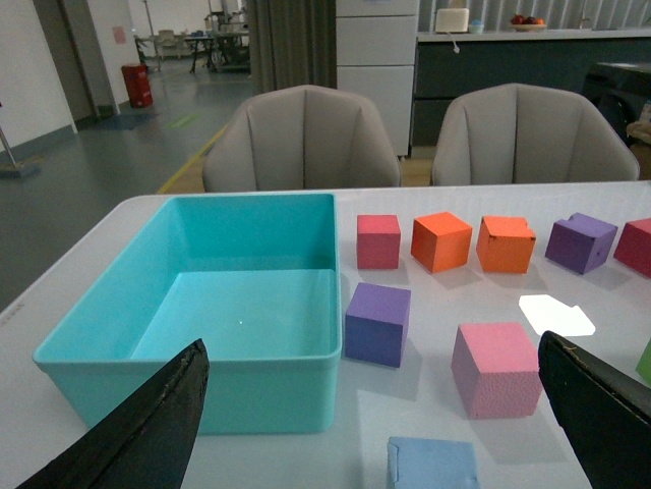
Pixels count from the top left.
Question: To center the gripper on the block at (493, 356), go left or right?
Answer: right

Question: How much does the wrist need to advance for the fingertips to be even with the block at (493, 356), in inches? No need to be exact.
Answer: 7 in

